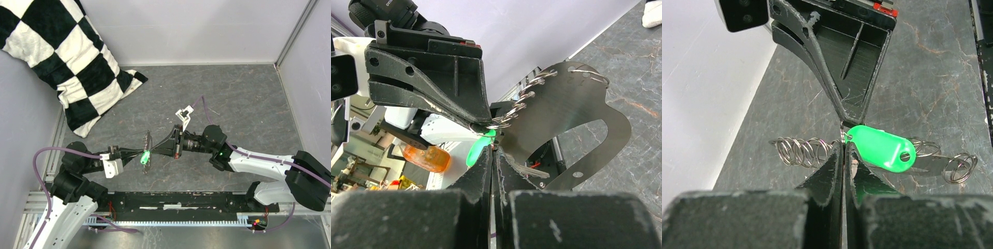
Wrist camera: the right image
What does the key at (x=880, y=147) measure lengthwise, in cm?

Best guess, 4.4 centimetres.

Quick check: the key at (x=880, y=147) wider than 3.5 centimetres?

no

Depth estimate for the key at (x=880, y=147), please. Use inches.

Looks like 5.7 inches.

